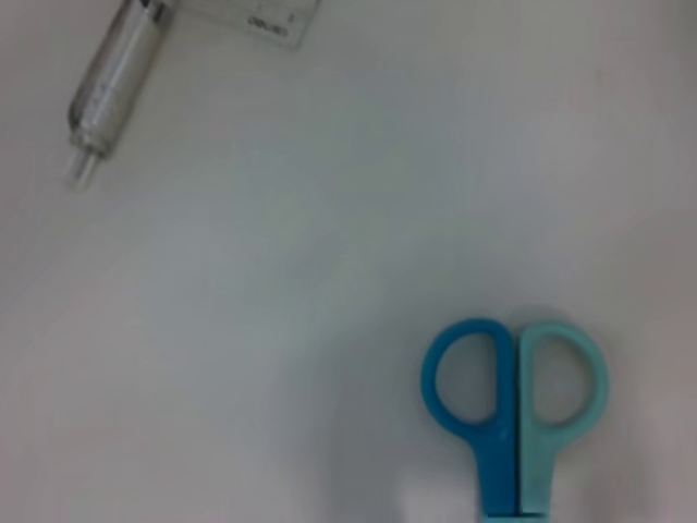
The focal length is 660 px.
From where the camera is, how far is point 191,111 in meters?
0.200

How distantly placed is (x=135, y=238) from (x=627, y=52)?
6.21 inches

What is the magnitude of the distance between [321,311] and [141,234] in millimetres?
58

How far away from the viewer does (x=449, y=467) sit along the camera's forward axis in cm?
19.0

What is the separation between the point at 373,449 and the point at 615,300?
0.273ft

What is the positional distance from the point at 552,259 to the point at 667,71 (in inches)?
2.65

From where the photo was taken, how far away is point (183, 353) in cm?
19.3

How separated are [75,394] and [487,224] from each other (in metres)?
0.130

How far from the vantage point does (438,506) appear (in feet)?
0.619

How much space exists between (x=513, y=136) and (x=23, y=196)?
0.147 meters

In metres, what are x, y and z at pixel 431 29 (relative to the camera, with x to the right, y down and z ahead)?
(0.023, -0.071, 0.202)

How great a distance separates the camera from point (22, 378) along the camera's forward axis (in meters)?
0.192

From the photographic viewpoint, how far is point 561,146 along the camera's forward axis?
0.652 feet

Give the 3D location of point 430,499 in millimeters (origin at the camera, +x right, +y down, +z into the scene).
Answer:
(21, 67, 189)

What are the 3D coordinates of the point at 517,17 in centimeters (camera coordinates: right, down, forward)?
(4.9, -7.5, 20.2)

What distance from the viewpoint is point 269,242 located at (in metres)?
0.196

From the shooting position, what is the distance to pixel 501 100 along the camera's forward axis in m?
0.200

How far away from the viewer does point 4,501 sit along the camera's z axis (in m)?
0.189
